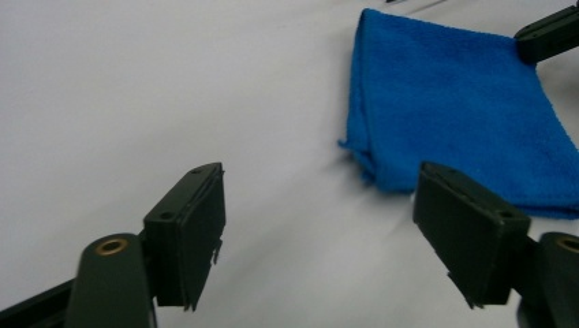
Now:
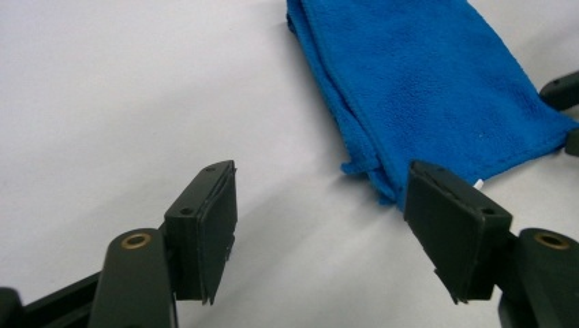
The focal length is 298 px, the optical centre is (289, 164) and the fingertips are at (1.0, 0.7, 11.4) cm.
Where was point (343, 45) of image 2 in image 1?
[385, 69]
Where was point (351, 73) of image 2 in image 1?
[381, 89]
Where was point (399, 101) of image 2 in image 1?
[411, 121]
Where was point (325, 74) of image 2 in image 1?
[359, 85]
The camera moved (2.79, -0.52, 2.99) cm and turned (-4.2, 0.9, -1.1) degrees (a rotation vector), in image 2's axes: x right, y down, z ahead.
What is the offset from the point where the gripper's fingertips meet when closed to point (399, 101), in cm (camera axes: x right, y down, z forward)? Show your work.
Same point in image 1: (411, 121)
Lens distortion: small
Without the rotation = (411, 121) rotated by (4.2, -0.9, 1.1) degrees = (408, 101)
Parallax in x = 408 - 399 = 9 px, too small to triangulate
Estimated depth: about 17.0 cm
Right of the camera = (x - centre x) * depth / focal length = (399 - 289) * 17.0 / 298 = 6.3 cm
Down from the camera = (y - centre y) * depth / focal length = (101 - 164) * 17.0 / 298 = -3.6 cm
From the fingertips = (right, down, depth) - fingertips = (6.3, -3.6, 17.0) - (1.0, 0.7, 11.4) = (5.3, -4.3, 5.6) cm
Between the fingers? no
